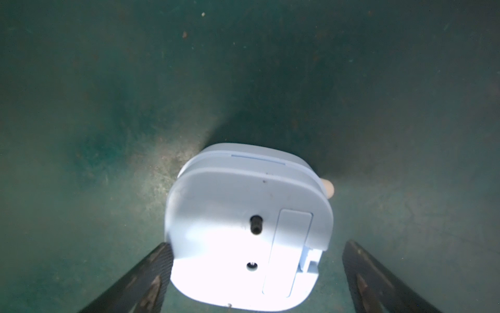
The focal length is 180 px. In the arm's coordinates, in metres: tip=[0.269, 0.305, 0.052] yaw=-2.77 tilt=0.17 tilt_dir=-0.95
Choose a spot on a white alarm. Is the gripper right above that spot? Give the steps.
White alarm: pixel (249, 215)
Going straight down, the gripper lands at: (254, 253)
Error right in the image ≈ -0.003 m
Error up in the image ≈ 0.023 m
Image right, in the arm's axes = (cos(yaw), sin(yaw)) = (cos(-2.77), sin(-2.77)) = (-0.932, -0.363)
Image up, in the arm's axes = (-sin(yaw), cos(yaw)) = (0.363, -0.932)
Move = error right · image right + error up · image up = -0.003 · (-0.932, -0.363) + 0.023 · (0.363, -0.932) = (0.011, -0.020) m
Goal = tip + move = (0.269, 0.305) + (0.011, -0.020) = (0.280, 0.285) m
Distance to move = √(0.011² + (-0.020)²) = 0.023 m
Lined up (within 0.02 m)? 0.023 ≥ 0.02, so no
